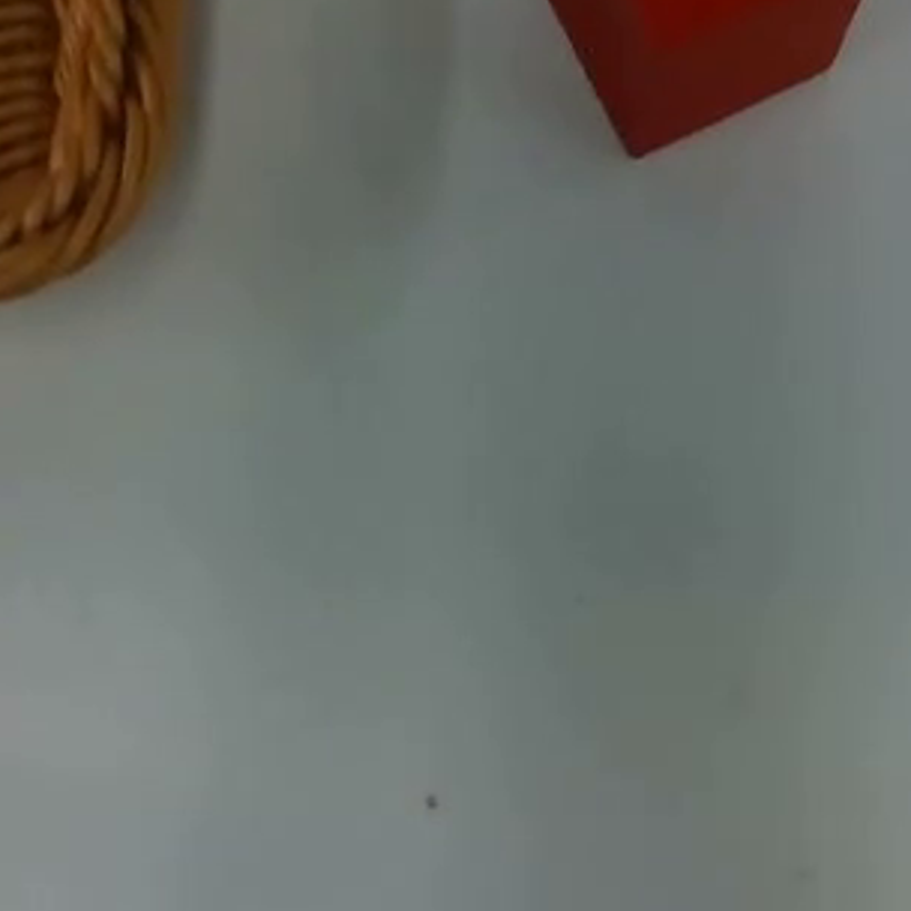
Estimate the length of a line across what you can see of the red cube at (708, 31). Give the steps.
Actual size ≈ 5.6 cm
Endpoints: (564, 31), (846, 31)
Size in pixels = 846 - 564 = 282 px
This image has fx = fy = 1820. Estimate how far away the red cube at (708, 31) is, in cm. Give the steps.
Distance = focal length * actual size / size in pixels = 1820 * 5.6 / 282 = 36.1 cm
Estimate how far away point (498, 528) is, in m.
0.36
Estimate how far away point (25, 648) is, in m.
0.35
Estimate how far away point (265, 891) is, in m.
0.35
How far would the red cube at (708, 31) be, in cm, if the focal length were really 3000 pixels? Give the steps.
Distance = focal length * actual size / size in pixels = 3000 * 5.6 / 282 = 59.6 cm
